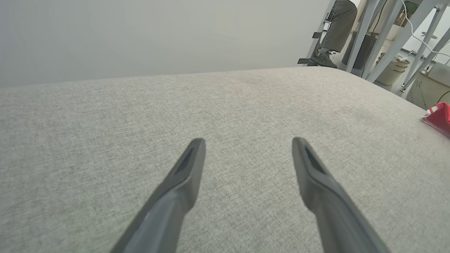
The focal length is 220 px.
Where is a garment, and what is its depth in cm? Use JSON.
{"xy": [344, 11], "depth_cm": 134.9}
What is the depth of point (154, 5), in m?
0.416
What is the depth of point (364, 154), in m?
0.214
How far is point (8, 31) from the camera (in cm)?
31.5
